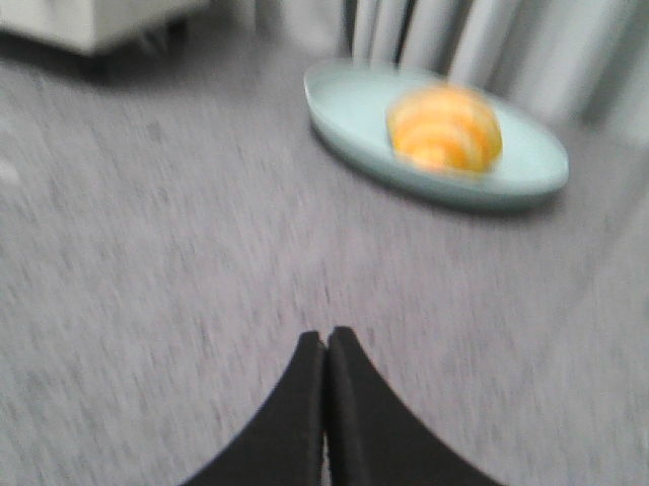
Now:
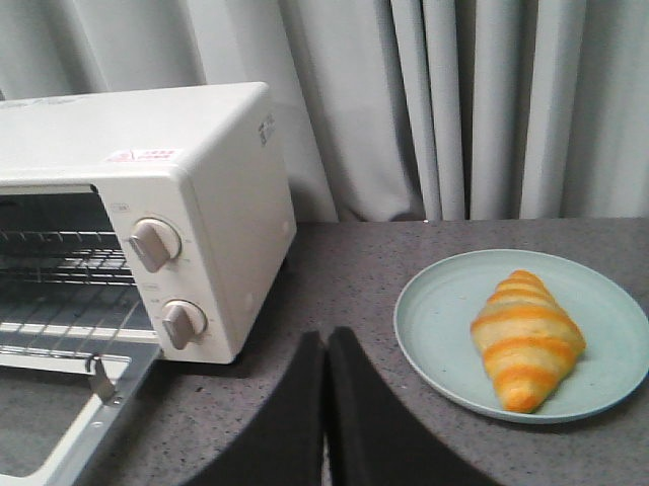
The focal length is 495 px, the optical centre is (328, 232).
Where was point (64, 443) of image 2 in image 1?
out of view
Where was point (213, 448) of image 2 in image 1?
[35, 123]
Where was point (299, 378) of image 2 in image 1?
on the gripper
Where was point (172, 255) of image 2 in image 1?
out of view
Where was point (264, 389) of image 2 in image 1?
[124, 103]
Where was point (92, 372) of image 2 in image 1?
out of view
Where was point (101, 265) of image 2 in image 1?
out of view
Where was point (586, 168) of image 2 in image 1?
[521, 52]
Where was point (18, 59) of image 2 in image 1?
out of view
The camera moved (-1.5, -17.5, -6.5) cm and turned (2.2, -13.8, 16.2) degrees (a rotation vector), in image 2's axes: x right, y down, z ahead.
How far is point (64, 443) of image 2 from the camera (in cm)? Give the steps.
Match in image 1: out of view, so can't triangulate
Depth by eye ≈ 35.6 cm
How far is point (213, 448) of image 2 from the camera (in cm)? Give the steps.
Match in image 1: (35, 123)
Lens distortion: small
Without the rotation = (35, 123) rotated by (-2.2, 13.8, -16.2) degrees = (165, 214)
Disparity in y = 214 - 448 = -234 px
Pixels from centre = 214 - 232 = -18 px
Depth = (focal length * move down - pixels from centre * move ahead) / disparity = (495 * (-17.5) - (-18) * (-6.5)) / (-234) = (-8662.5 - 117) / (-234) = -8779.5 / (-234) = 37.5 cm
